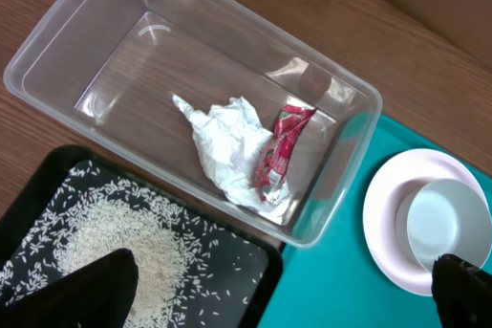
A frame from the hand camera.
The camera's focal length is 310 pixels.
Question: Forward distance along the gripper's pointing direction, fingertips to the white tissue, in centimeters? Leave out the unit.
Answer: 25.0

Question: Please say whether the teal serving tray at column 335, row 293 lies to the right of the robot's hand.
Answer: yes

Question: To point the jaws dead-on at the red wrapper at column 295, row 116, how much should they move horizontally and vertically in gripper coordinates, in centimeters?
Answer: 1.0 right and 5.4 down

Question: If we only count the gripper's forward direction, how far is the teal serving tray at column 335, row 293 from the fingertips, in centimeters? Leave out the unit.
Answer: 20.0

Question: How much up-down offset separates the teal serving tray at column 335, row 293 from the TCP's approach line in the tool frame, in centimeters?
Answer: 24.8 down

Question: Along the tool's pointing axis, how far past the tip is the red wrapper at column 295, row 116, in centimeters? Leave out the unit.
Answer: 30.4

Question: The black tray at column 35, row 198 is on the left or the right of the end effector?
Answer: left

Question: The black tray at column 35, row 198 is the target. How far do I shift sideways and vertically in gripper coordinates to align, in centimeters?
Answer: 26.6 left and 11.0 down

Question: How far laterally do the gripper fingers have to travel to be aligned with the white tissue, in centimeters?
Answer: 6.2 left

